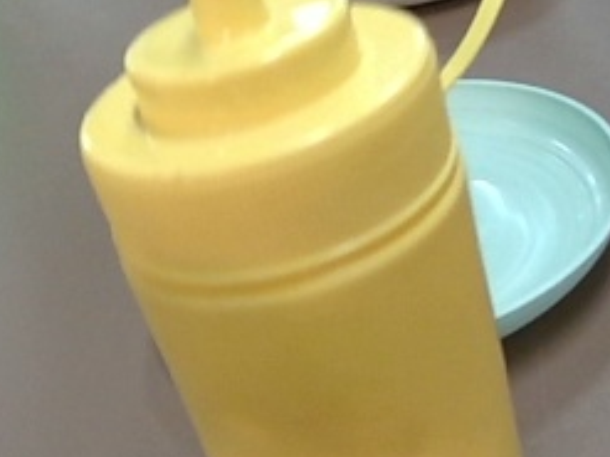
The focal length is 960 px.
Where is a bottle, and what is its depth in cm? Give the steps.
Position in the image: (317, 398)
Endpoints: (158, 350), (477, 229)
Apparent size = sqrt((477 - 158)^2 + (350 - 229)^2) = 341 px
Actual size: about 5.9 cm
Distance from the camera = focal length * actual size / apparent size = 960 * 5.9 / 341 = 16.6 cm
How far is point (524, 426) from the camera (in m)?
0.305
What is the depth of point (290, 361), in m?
0.154
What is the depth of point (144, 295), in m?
0.160
